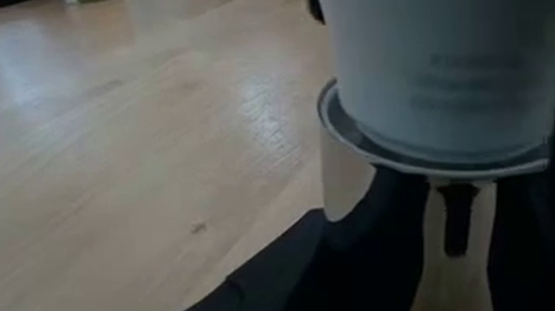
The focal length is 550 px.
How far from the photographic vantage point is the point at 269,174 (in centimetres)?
21.1

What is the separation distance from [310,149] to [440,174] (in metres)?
0.157

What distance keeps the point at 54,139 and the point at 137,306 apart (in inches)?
4.80

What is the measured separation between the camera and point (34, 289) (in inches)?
6.70

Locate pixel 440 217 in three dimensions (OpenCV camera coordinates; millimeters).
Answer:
(22, 8, 72)

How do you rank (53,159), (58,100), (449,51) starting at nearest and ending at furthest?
(449,51), (53,159), (58,100)

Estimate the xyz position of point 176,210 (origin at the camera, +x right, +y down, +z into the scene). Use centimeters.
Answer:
(-3.3, 1.9, 19.7)

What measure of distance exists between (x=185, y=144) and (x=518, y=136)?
18.5cm

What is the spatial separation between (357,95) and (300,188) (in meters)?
0.131

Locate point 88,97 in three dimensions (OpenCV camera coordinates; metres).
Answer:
(-0.092, -0.029, 0.295)

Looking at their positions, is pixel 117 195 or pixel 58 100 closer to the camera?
pixel 117 195

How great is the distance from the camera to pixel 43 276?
0.574 feet

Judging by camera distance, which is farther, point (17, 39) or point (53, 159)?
point (17, 39)

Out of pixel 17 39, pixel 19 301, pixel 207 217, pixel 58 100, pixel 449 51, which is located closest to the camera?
pixel 449 51

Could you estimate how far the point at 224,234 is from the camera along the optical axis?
0.182 meters

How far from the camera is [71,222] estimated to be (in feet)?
0.648

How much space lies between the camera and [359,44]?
2.54 inches

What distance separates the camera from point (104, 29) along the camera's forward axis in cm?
40.0

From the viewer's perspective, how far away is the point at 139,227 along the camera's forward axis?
0.626ft

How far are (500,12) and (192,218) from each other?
0.150 metres

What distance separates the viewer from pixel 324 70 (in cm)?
30.2

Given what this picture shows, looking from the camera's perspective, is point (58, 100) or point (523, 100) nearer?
point (523, 100)

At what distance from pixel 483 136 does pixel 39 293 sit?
0.143 m
